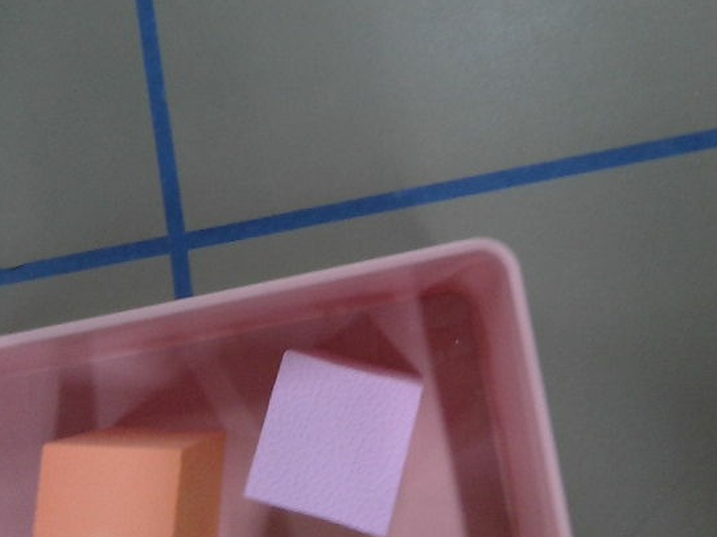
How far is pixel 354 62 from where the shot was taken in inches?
13.54

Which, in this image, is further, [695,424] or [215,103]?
[215,103]

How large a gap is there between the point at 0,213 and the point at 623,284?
35.1 centimetres

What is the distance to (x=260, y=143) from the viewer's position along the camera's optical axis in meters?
0.345

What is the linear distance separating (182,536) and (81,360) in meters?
0.114

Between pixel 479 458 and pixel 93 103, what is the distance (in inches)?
11.47

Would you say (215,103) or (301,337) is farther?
(215,103)

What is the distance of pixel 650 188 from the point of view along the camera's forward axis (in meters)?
0.326

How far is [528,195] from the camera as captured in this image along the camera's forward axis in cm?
33.0

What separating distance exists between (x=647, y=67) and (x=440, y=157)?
0.413 ft

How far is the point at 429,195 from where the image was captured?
333 mm

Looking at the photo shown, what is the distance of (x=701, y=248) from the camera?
321 mm

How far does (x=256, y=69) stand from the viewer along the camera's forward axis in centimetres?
34.8

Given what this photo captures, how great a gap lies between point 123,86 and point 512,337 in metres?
0.263

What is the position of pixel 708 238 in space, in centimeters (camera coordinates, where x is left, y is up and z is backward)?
(-18.8, 1.6, -32.2)

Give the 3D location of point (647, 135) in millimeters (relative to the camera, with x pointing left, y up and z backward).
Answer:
(-159, 73, -328)

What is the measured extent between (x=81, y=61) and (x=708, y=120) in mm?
358

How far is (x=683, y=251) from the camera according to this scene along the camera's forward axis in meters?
0.322

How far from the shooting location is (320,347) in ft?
1.048

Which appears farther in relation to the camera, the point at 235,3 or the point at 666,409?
the point at 235,3

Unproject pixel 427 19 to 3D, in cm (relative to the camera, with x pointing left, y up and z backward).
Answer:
(-3.9, 14.3, -34.3)
